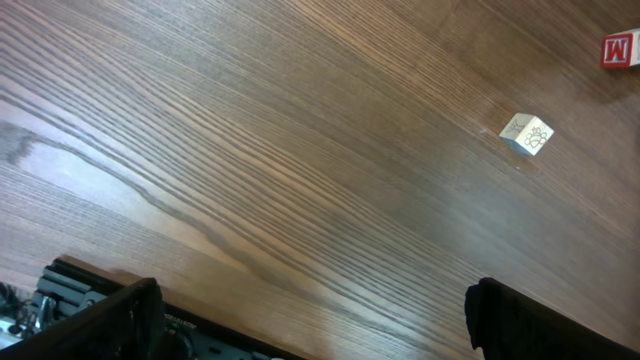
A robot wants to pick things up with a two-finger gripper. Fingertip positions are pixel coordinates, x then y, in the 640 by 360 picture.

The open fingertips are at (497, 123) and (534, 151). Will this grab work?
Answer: Yes

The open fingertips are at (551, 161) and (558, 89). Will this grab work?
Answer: No

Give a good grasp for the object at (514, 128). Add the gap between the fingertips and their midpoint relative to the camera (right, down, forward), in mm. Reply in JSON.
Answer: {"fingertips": [[518, 167], [521, 95]], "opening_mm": 78, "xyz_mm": [214, -52, 345]}

